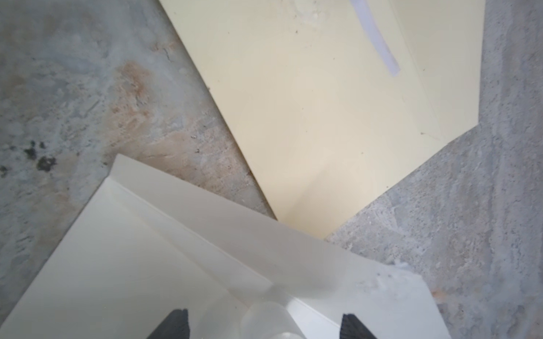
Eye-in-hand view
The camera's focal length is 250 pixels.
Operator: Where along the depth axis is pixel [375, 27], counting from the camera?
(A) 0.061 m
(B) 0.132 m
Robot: (B)
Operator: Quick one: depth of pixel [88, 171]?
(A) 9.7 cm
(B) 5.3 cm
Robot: (A)
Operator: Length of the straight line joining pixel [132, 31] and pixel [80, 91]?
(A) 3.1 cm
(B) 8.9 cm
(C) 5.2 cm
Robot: (A)
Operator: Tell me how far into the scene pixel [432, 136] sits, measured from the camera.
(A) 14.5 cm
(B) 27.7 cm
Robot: (A)
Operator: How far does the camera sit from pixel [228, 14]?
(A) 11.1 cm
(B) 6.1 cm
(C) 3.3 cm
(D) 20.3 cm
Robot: (A)
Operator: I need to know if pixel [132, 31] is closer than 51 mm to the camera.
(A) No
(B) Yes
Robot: (A)
